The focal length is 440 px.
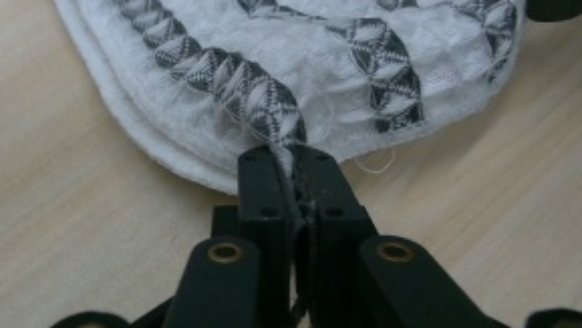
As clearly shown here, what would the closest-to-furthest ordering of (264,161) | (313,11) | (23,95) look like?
1. (264,161)
2. (23,95)
3. (313,11)

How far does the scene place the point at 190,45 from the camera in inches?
5.45

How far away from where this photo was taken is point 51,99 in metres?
0.14

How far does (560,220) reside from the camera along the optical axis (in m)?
0.14

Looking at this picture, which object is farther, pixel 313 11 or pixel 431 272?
pixel 313 11

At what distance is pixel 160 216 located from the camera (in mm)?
125

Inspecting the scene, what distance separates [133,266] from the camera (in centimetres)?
11.9

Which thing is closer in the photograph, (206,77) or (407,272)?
(407,272)

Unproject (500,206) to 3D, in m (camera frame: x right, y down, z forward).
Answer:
(0.061, 0.012, 0.135)

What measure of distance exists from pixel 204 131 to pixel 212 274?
5.5 centimetres

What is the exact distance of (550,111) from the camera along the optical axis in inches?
5.88

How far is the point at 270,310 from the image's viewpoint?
7.6cm

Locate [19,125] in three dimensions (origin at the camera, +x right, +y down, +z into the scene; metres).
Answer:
(-0.088, -0.012, 0.133)

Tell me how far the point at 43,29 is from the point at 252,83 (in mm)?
98

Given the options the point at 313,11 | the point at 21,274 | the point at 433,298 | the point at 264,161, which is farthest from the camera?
the point at 313,11

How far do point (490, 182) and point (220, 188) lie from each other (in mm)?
82

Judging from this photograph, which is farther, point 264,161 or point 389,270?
point 264,161

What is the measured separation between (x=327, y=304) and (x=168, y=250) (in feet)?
0.20

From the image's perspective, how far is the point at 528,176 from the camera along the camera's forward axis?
0.14 metres

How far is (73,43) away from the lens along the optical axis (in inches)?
5.77

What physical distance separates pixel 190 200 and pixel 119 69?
5.4 centimetres

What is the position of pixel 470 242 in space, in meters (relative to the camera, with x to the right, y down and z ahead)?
(0.050, 0.022, 0.130)

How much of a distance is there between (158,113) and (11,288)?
63 millimetres
